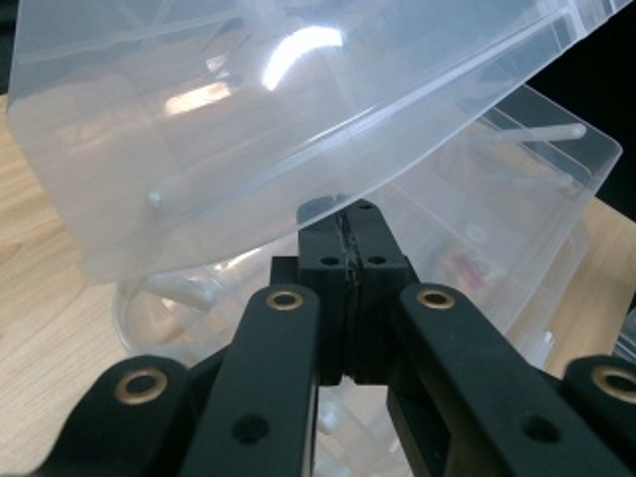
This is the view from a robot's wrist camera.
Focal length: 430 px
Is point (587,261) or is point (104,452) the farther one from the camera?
point (587,261)
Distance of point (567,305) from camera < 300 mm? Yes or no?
no
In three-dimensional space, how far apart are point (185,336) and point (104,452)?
around 275 mm
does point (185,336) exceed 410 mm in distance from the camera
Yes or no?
no
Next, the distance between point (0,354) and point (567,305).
around 481 mm
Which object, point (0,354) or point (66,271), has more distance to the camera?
point (66,271)
